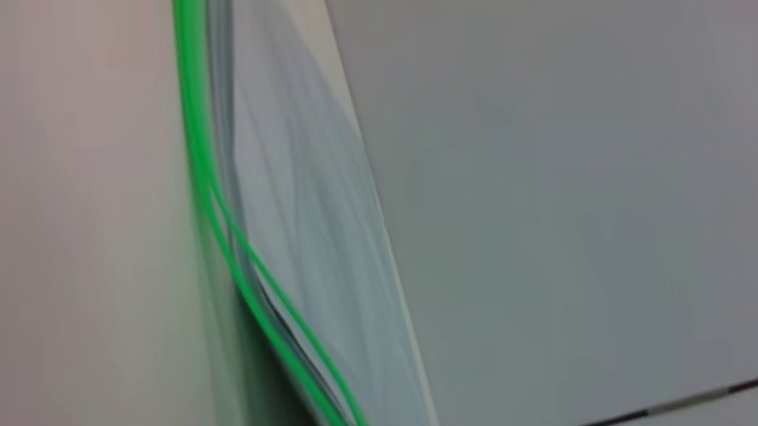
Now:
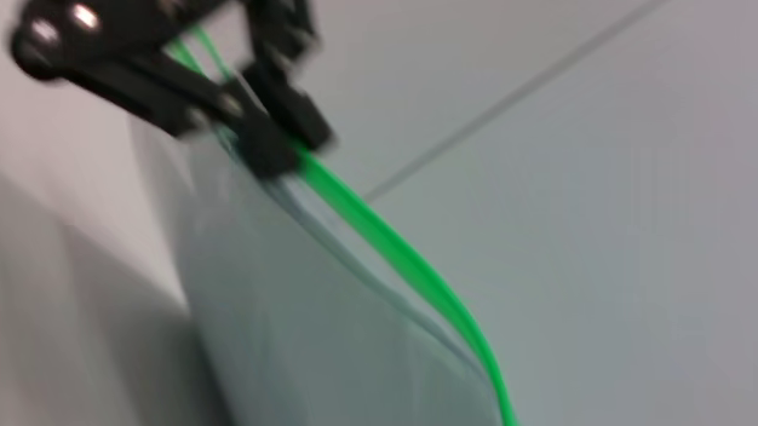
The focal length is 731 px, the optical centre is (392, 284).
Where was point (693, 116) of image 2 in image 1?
out of view
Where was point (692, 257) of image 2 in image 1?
out of view
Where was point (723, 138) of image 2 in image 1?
out of view
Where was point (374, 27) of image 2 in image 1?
out of view
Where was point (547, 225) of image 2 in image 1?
out of view
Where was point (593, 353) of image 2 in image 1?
[657, 65]
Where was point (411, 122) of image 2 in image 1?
out of view
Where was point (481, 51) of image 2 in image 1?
out of view
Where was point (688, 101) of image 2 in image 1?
out of view
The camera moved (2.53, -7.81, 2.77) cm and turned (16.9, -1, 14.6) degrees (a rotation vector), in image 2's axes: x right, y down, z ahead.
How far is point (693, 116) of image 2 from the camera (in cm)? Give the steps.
Match in image 1: out of view, so can't triangulate
Estimated depth ≈ 48.4 cm
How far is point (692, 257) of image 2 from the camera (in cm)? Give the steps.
Match in image 1: out of view, so can't triangulate
Estimated depth ≈ 45.0 cm
